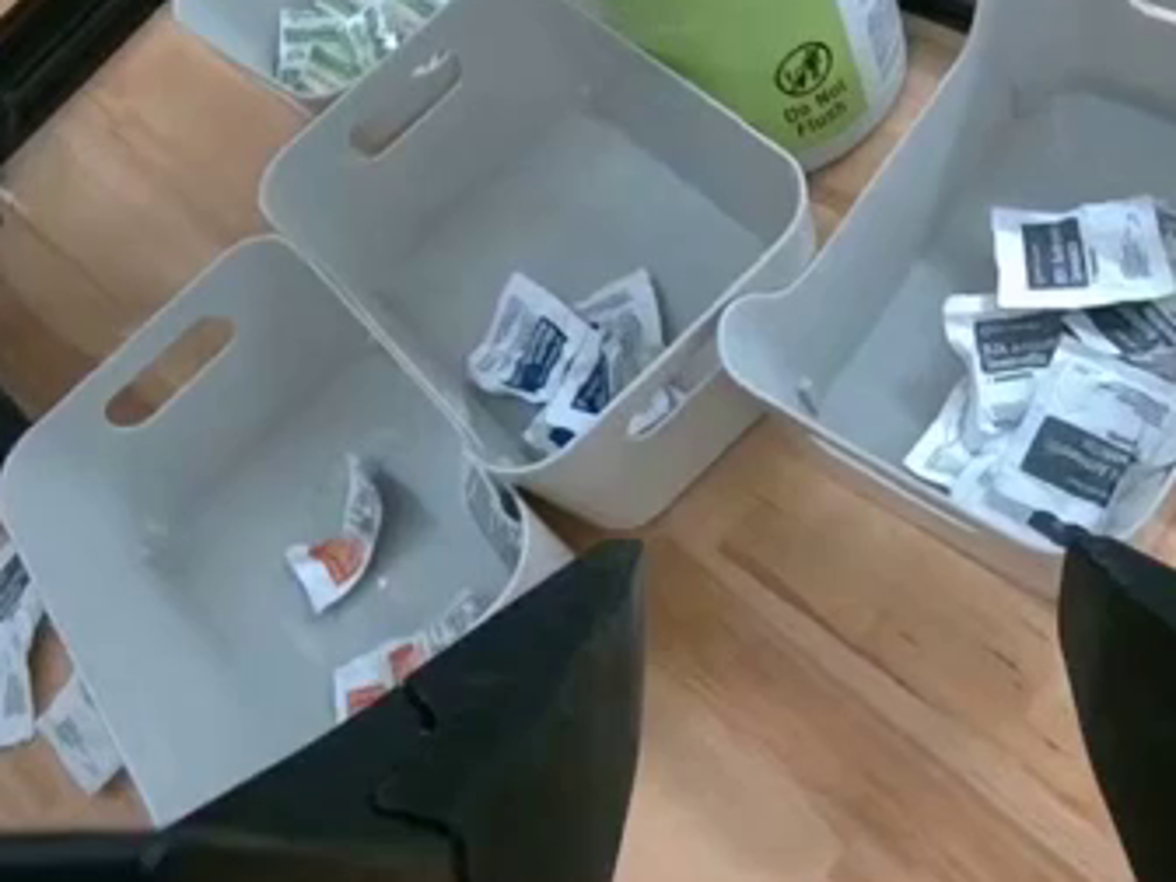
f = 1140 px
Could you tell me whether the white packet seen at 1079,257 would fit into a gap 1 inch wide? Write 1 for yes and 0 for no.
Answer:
0
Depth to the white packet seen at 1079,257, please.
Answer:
15.2 inches
